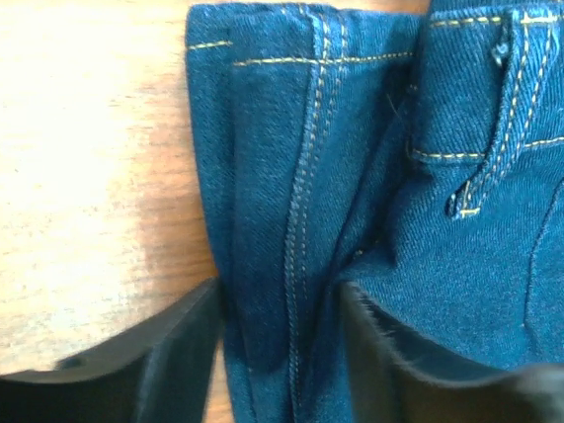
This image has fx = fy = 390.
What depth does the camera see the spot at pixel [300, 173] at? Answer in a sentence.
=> The spot at pixel [300, 173] appears at a camera distance of 11.9 cm.
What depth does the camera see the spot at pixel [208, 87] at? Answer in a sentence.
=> The spot at pixel [208, 87] appears at a camera distance of 12.0 cm.
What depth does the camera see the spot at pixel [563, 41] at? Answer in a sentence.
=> The spot at pixel [563, 41] appears at a camera distance of 9.3 cm.
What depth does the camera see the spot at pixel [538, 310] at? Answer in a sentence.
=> The spot at pixel [538, 310] appears at a camera distance of 16.5 cm.
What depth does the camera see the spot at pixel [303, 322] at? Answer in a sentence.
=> The spot at pixel [303, 322] appears at a camera distance of 14.9 cm.
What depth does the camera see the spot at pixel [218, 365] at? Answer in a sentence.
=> The spot at pixel [218, 365] appears at a camera distance of 15.8 cm.
